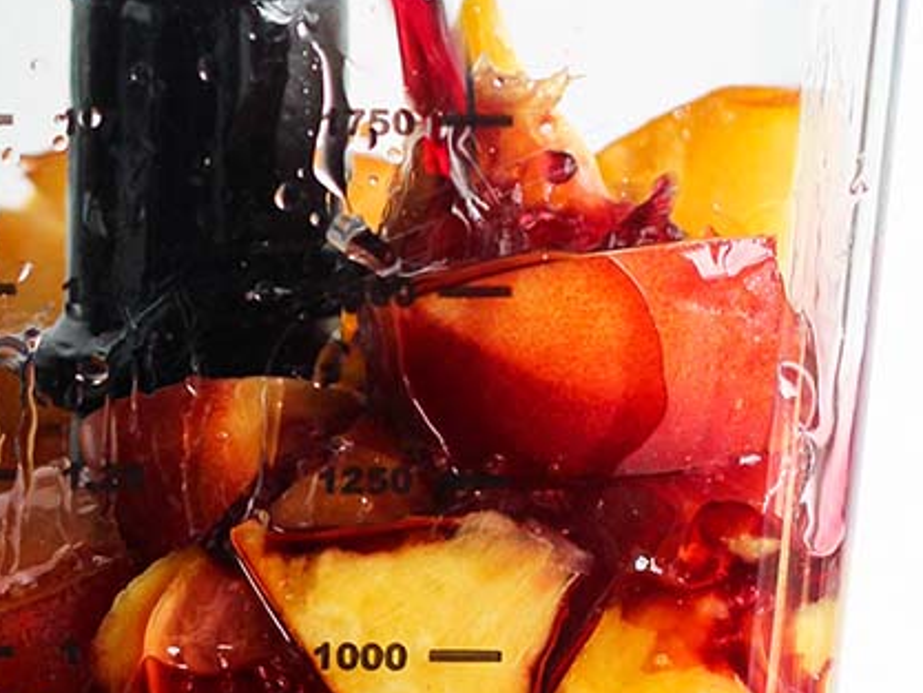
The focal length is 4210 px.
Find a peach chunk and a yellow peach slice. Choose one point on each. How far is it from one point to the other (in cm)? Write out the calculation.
Peach chunk: pixel (596, 357), depth ~ 42.8 cm
Yellow peach slice: pixel (426, 634), depth ~ 43.3 cm
Difference across the image ~ 3.3 cm
Depth difference = 43.3 - 42.8 = 0.5 cm
Distance = sqrt(difference across the image**2 + depth difference**2) = sqrt(3.3**2 + 0.5**2) = 3.3 cm
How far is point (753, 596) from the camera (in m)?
0.45
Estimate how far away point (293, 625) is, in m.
0.43
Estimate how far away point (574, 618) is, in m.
0.43
